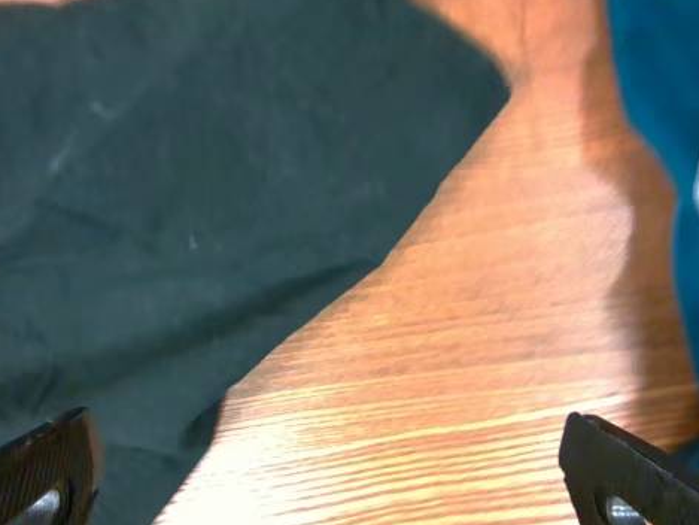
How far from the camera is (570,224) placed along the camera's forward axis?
0.247 m

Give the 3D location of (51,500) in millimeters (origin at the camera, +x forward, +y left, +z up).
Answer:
(80, 50, -40)

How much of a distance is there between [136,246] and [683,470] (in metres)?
0.256

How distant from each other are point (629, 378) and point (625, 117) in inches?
5.19

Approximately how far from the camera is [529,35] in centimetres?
24.7

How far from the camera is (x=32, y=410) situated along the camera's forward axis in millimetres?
268

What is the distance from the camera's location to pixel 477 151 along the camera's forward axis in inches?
9.82

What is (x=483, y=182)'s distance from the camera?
25.0cm

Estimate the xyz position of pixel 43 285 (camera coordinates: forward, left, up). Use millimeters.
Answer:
(267, 172, -13)

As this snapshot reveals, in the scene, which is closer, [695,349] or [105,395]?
[695,349]

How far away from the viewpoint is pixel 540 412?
0.250m

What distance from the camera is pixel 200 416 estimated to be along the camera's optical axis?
26.2 cm

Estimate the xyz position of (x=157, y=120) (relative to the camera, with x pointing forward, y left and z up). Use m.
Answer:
(0.260, 0.105, 0.078)

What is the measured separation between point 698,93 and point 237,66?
0.742ft

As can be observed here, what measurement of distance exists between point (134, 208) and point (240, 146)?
0.222ft

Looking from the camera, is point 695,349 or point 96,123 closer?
point 695,349

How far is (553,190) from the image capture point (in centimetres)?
24.7

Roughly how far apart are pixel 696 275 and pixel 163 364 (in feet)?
0.902

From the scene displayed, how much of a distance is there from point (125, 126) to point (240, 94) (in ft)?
0.218

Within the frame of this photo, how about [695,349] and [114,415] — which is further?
[114,415]

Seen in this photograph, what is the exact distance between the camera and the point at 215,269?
0.260 metres
